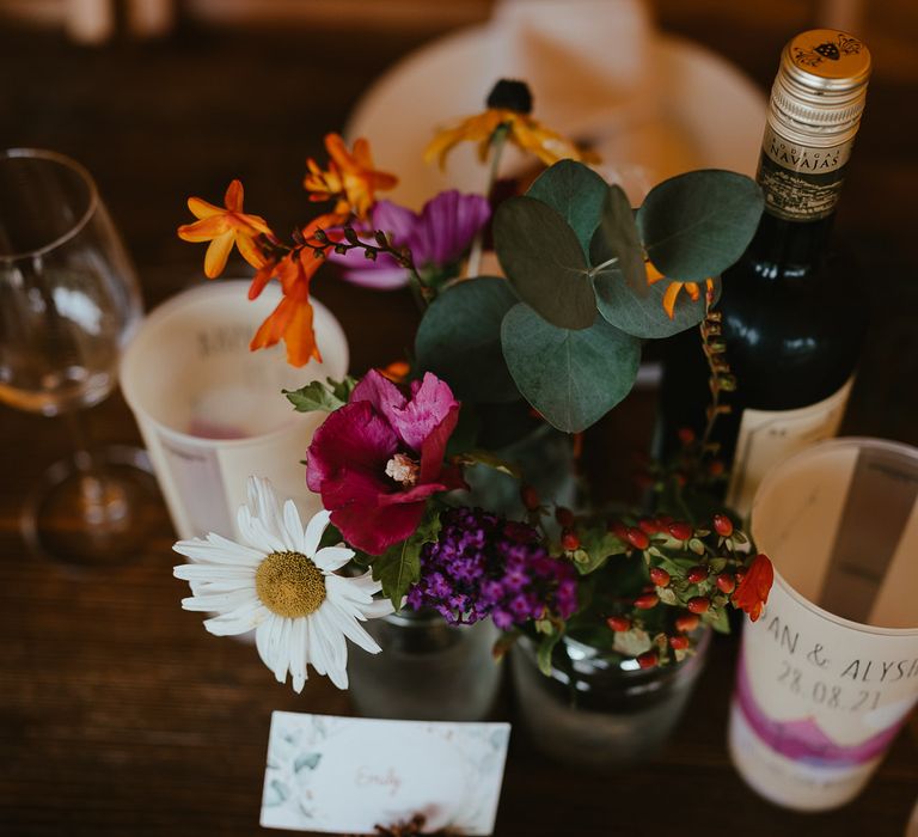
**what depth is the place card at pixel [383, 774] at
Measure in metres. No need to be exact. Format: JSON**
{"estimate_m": 0.64}

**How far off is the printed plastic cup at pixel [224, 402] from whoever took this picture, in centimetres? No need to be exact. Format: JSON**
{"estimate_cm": 72}

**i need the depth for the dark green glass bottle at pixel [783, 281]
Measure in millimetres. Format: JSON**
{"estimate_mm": 627}

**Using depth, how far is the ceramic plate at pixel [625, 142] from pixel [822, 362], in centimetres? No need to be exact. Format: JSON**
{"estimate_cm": 29}

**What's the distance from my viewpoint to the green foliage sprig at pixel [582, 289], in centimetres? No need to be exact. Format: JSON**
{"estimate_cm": 55}

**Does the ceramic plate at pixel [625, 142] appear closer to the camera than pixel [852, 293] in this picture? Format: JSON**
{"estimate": false}

